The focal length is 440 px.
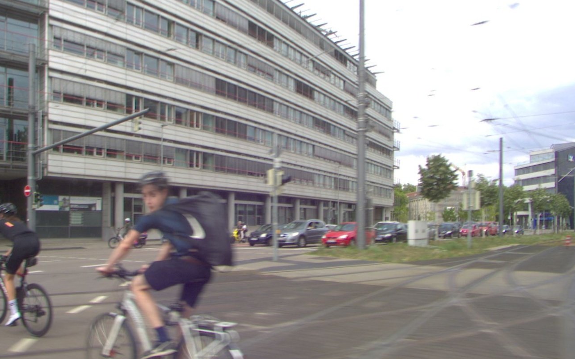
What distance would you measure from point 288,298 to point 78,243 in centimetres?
2331

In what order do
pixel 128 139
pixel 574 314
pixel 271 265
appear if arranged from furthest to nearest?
1. pixel 128 139
2. pixel 271 265
3. pixel 574 314

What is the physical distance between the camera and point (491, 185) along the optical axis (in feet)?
129

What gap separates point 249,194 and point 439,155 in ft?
63.5

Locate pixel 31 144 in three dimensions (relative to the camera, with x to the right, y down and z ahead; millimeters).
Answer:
(-14758, -2003, 23900)

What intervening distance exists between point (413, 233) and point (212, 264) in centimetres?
2504

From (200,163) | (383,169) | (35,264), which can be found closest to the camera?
(35,264)

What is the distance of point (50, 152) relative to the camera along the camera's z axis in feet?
88.8

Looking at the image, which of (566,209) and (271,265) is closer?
(271,265)

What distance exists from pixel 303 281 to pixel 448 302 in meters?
3.88

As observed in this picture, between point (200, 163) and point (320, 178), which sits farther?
point (320, 178)

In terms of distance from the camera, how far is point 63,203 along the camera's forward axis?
29.3m

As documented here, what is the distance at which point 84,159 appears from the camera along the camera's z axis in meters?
28.5

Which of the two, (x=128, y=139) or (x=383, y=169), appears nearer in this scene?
(x=128, y=139)

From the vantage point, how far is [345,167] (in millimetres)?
61258

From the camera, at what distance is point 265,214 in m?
45.6

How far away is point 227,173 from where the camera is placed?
3958 centimetres

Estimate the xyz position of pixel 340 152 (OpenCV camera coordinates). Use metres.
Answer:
(6.82, -3.31, 59.87)

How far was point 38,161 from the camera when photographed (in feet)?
80.8

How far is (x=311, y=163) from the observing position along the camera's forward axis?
52821mm

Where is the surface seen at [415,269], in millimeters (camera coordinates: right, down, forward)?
(4354, 3004, 15464)

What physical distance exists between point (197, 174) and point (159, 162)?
3.97 metres

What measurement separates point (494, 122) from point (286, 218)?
32.4 m
